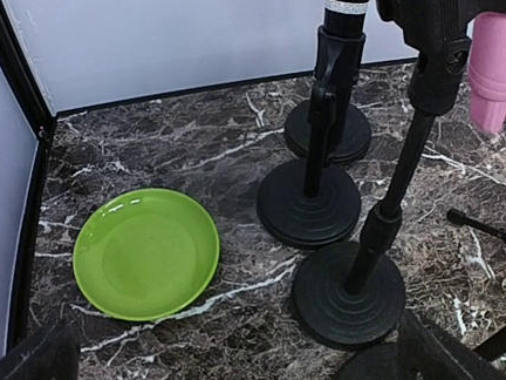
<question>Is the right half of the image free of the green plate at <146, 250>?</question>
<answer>Yes.</answer>
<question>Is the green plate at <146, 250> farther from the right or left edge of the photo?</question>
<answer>Right.</answer>
